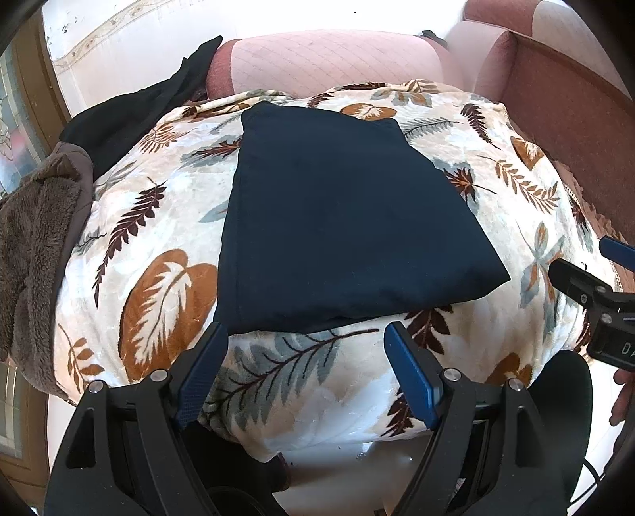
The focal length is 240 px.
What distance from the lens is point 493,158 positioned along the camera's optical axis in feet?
1.042

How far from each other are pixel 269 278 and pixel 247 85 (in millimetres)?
639

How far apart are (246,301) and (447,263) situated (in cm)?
13.7

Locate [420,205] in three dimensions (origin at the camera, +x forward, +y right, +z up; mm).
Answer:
(175, 90, 43)

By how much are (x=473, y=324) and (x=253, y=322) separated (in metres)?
0.181

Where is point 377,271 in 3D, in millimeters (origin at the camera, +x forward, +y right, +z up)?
(149, 45, -7)

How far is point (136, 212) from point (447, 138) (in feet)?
1.778

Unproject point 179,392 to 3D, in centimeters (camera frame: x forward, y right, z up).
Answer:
(6.2, -4.0, -4.2)

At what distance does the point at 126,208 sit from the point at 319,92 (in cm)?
56.2

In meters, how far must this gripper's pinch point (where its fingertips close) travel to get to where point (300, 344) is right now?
0.057

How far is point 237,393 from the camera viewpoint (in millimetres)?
166

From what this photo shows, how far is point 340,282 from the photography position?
0.149 meters

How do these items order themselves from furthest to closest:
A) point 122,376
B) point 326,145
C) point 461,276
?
point 326,145
point 122,376
point 461,276

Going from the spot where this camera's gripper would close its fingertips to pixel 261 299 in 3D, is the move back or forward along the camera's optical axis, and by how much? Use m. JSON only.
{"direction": "forward", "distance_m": 0.022}

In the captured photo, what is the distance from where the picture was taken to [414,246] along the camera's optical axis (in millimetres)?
156

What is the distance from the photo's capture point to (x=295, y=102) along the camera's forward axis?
51.9cm

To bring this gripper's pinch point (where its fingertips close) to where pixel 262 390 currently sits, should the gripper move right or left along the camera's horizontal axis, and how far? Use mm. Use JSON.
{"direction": "left", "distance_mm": 33}

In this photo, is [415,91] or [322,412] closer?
[322,412]

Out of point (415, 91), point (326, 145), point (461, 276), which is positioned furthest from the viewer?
point (415, 91)

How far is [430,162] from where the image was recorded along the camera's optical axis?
214 mm

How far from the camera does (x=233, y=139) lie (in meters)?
0.399

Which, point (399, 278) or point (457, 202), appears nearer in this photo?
point (399, 278)

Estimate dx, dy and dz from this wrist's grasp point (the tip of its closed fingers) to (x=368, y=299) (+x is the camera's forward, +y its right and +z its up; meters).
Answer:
(0.014, 0.038, 0.011)

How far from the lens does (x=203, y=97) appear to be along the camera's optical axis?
57.5cm

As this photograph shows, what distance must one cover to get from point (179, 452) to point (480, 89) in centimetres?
95.8

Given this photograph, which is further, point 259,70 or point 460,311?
point 259,70

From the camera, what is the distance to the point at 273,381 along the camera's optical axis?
0.551 feet
